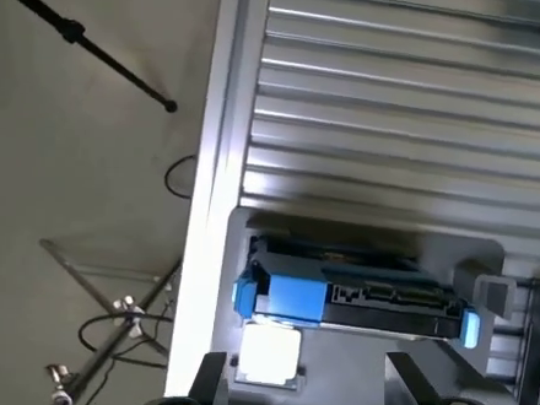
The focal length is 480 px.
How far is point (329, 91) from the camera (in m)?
0.374
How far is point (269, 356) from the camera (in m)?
0.358
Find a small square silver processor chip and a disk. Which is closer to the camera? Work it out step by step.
Small square silver processor chip: pixel (269, 354), depth: about 35.8 cm
Disk: pixel (357, 298), depth: about 22.2 cm
Comparison: 22.2 < 35.8
Closer to the camera: disk
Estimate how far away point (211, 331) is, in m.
0.375
